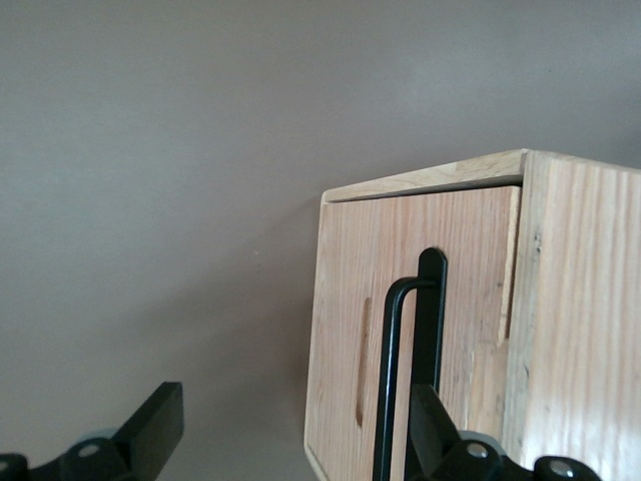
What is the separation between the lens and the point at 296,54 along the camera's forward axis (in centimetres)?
46.8

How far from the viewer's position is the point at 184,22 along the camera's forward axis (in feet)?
1.388

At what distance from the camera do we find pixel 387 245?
1.024ft

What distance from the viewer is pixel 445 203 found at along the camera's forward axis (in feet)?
0.789

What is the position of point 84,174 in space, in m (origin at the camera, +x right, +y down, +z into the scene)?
(-0.247, -0.073, 0.399)

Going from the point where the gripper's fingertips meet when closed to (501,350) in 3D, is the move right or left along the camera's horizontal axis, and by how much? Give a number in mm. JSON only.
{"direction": "right", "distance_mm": 100}

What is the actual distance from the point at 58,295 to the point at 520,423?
425 mm

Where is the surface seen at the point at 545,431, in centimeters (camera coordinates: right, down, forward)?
(10.8, 9.0, 18.7)

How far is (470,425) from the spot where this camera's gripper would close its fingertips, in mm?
111

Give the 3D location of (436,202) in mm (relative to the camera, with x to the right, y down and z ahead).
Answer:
(73, -28, 250)

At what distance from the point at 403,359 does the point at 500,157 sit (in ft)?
0.469

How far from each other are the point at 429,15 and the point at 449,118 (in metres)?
0.138

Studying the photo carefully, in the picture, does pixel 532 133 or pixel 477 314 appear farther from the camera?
pixel 532 133

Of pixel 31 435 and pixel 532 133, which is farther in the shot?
pixel 532 133

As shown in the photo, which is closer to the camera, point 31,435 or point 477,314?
point 477,314

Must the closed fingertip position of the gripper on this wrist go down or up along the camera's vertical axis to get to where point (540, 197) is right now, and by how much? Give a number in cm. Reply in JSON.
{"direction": "up", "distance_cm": 7.5}

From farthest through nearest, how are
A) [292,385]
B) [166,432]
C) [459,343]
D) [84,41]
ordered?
[292,385] > [84,41] > [459,343] > [166,432]

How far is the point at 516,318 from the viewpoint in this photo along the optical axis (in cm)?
18.5

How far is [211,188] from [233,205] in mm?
31

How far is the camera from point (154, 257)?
1.403 ft

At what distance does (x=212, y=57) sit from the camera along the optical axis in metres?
0.436

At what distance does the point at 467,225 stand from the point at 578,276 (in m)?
0.059

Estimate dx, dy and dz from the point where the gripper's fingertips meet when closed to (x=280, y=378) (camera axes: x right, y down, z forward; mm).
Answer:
(-41, 114, 324)

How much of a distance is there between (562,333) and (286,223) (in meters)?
0.338

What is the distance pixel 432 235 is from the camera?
252 millimetres

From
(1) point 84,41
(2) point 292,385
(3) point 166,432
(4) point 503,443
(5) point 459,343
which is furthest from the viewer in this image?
(2) point 292,385

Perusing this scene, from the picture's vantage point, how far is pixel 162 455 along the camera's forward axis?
12.9 centimetres
